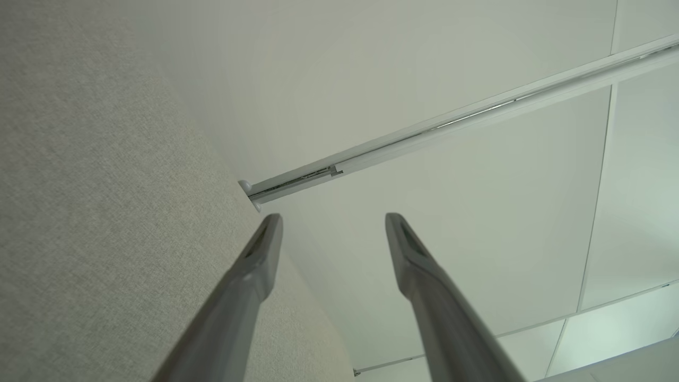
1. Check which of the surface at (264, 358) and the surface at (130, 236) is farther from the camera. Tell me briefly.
Looks like the surface at (264, 358).
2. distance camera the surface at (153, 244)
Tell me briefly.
It's roughly 8.3 inches from the lens.
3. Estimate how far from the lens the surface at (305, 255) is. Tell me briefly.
Approximately 35.0 inches.
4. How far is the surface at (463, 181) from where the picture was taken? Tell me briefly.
Somewhere near 30.7 inches.
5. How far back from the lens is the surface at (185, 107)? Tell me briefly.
The depth is 13.7 inches.
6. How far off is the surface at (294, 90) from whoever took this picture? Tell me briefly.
24.8 inches, roughly.
